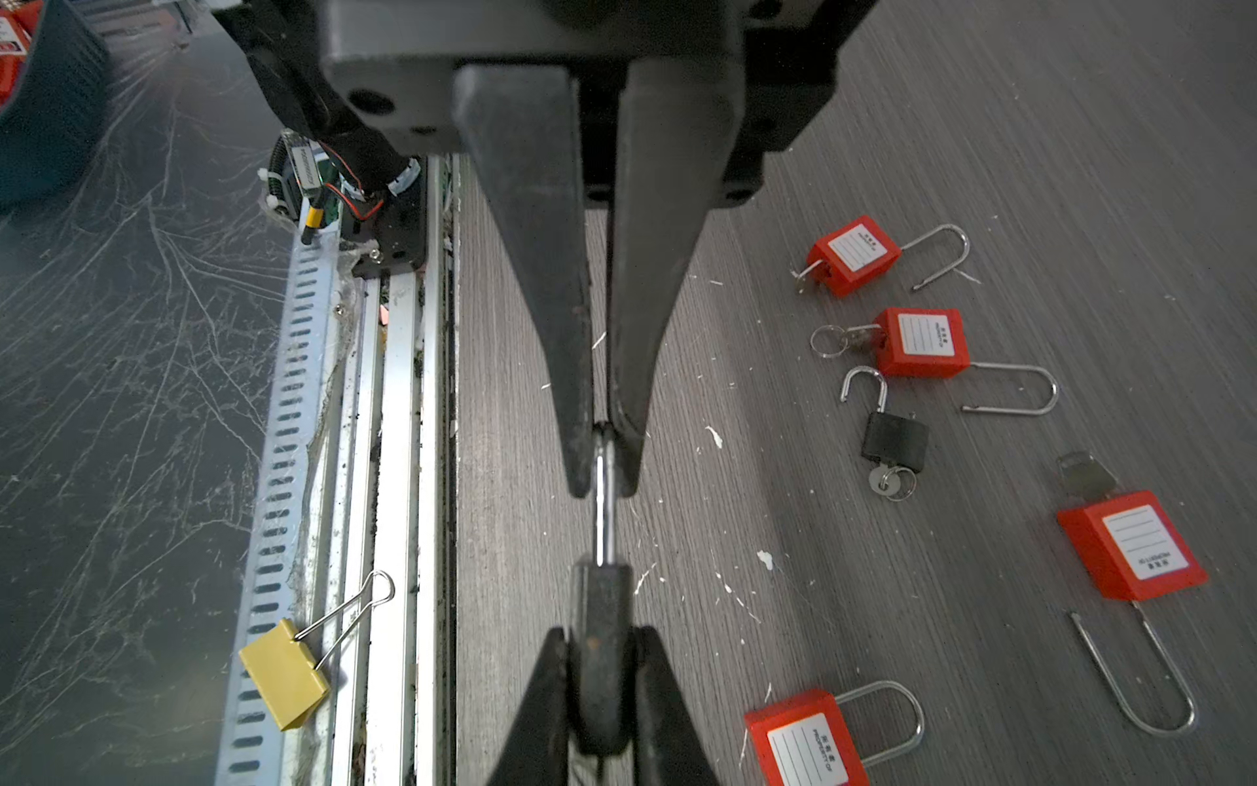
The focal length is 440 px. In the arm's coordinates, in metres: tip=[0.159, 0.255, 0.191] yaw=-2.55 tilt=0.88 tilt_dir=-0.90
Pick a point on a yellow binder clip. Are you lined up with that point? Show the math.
Yellow binder clip: at (281, 667)
Going straight down, the gripper lands at: (595, 648)
Error right in the image: about -0.195 m
Error up in the image: about -0.023 m
Image right, in the arm's axes = (cos(yaw), sin(yaw)) = (cos(-2.55), sin(-2.55)) = (-0.830, -0.558)
Image up, in the arm's axes = (-sin(yaw), cos(yaw)) = (0.558, -0.830)
Move = error right * image right + error up * image up = -0.195 * (-0.830, -0.558) + (-0.023) * (0.558, -0.830) = (0.149, 0.128) m
Goal = tip + move = (0.159, 0.255) + (0.149, 0.128) = (0.308, 0.383) m
Length of the move = sqrt(0.149^2 + 0.128^2) = 0.196 m
Lined up (within 0.02 m)? 0.196 >= 0.02, so no
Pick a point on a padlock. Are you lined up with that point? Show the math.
Padlock: at (805, 748)
Going straight down, the gripper lands at: (595, 648)
Error right in the image: about 0.088 m
Error up in the image: about -0.054 m
Image right, in the arm's axes = (cos(yaw), sin(yaw)) = (cos(-2.55), sin(-2.55)) = (-0.830, -0.558)
Image up, in the arm's axes = (-sin(yaw), cos(yaw)) = (0.558, -0.830)
Move = error right * image right + error up * image up = 0.088 * (-0.830, -0.558) + (-0.054) * (0.558, -0.830) = (-0.103, -0.004) m
Goal = tip + move = (0.159, 0.255) + (-0.103, -0.004) = (0.056, 0.251) m
Length of the move = sqrt((-0.103)^2 + (-0.004)^2) = 0.103 m
Lined up (within 0.02 m)? 0.103 >= 0.02, so no
